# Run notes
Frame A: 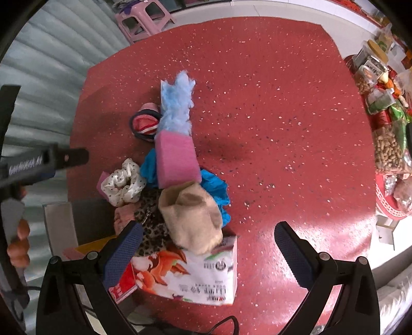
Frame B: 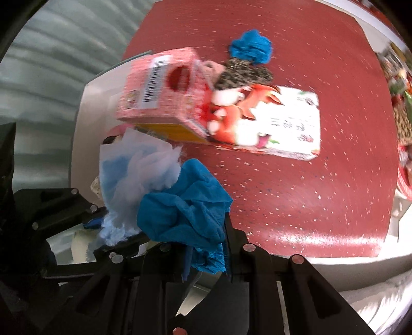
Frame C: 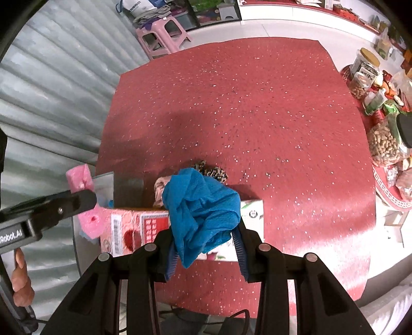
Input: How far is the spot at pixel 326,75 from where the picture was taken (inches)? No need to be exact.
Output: 11 inches
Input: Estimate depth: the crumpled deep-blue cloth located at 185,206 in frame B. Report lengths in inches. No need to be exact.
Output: 3 inches
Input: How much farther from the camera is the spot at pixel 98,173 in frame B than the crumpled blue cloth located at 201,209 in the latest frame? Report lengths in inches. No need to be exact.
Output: 9 inches
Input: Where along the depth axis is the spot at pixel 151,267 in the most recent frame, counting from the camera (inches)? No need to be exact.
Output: 3 inches
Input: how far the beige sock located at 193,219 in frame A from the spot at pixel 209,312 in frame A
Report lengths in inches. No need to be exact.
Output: 10 inches
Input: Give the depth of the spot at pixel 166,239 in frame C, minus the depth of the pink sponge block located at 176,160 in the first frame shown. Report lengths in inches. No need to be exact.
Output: -3 inches
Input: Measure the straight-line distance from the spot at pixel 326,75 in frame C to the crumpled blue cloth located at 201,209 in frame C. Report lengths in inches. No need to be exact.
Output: 18 inches
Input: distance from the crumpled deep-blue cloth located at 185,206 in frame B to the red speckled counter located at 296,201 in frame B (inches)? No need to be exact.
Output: 8 inches
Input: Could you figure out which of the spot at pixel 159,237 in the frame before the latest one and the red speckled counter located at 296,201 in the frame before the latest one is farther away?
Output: the red speckled counter located at 296,201 in the frame before the latest one
